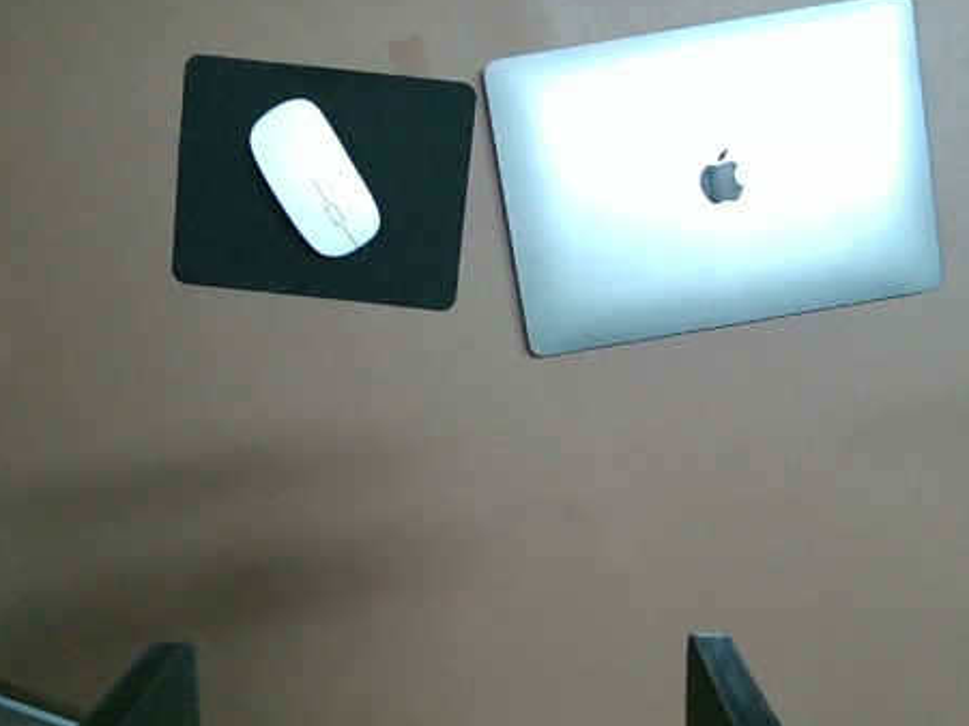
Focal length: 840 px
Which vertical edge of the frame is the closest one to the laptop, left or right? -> Right
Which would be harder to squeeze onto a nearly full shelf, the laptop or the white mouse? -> The laptop
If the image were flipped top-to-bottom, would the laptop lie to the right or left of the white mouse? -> Right
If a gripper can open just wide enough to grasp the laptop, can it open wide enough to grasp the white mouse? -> Yes
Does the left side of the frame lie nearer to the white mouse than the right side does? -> Yes
